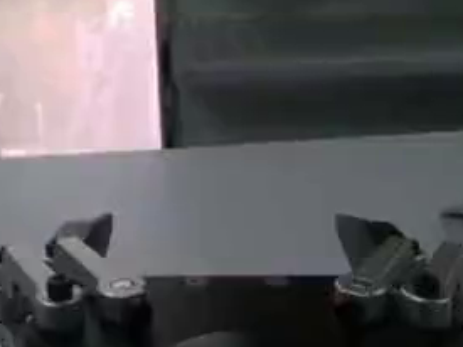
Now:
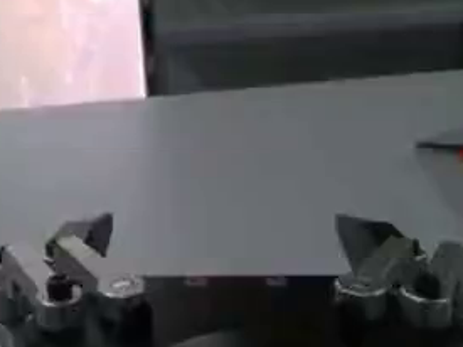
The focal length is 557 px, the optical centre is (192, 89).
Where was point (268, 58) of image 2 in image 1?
[284, 96]
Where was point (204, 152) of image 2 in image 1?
[223, 214]
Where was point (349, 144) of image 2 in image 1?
[372, 210]
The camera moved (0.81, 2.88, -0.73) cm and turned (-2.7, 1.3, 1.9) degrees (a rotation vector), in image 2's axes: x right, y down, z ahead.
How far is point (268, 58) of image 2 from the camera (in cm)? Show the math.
Same point in image 1: (284, 96)
Lens distortion: small
With the camera's turn undone = (284, 96) rotated by (2.7, -1.3, -1.9) degrees = (271, 67)
Disparity in y = 67 - 58 = 9 px, too small to triangulate
Depth by eye ~ 157.0 cm
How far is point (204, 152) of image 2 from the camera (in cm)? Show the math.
Same point in image 1: (223, 214)
Lens distortion: small
With the camera's turn undone = (223, 214) rotated by (2.7, -1.3, -1.9) degrees = (214, 186)
Disparity in y = 186 - 152 = 34 px
Pixels from centre = 186 - 89 = 97 px
Depth = (focal length * move down - pixels from centre * move ahead) / disparity = (557 * 2.88 - 97 * (-0.73)) / 34 = (1604.16 - (-70.81)) / 34 = 1674.97 / 34 = 49.3 cm
